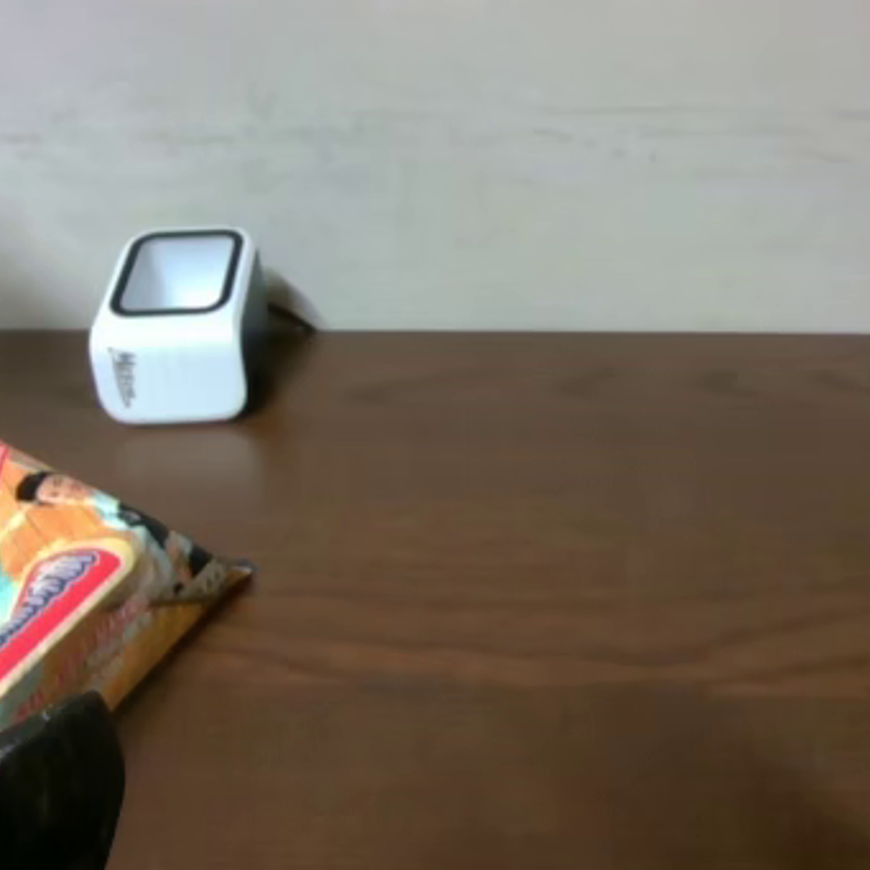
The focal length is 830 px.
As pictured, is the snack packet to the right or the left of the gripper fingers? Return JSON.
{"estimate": "left"}
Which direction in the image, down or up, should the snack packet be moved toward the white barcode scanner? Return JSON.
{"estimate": "up"}
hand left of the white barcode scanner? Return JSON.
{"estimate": false}
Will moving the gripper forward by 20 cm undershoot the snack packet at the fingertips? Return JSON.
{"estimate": false}
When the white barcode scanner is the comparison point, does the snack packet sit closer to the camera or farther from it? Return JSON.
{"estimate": "closer"}
